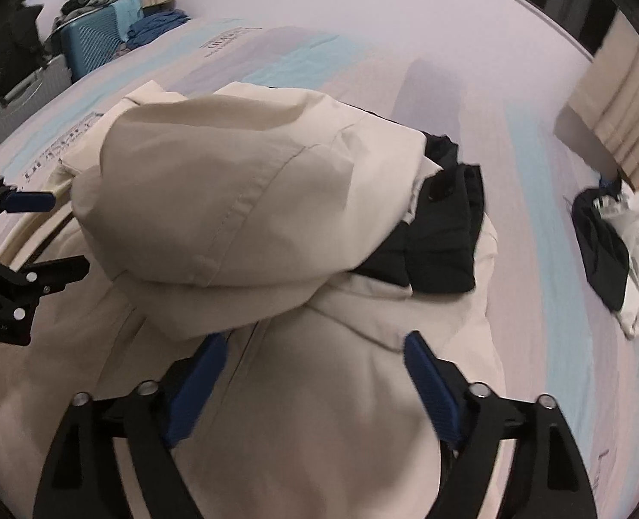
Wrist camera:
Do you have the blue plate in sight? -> No
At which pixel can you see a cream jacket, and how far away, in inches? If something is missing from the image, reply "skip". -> 310,437, 6 inches
